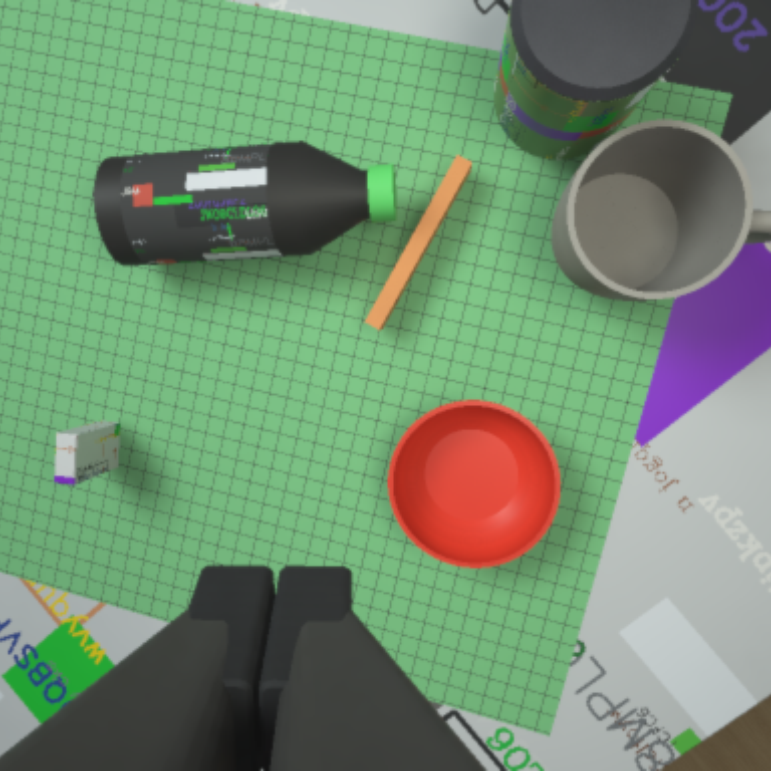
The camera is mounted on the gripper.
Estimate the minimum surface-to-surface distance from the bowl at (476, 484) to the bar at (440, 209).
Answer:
2.1in
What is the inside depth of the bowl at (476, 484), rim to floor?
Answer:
1.0in
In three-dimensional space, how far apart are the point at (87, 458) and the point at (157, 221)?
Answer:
5.6in
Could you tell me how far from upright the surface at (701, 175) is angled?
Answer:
2°
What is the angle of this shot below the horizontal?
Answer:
83°
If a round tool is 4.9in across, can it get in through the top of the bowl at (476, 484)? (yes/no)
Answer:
no
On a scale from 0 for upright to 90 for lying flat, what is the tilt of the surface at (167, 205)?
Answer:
82°
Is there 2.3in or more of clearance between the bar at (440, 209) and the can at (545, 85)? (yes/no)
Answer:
no
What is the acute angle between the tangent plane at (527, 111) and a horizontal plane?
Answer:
90°
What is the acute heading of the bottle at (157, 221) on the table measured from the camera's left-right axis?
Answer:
2°
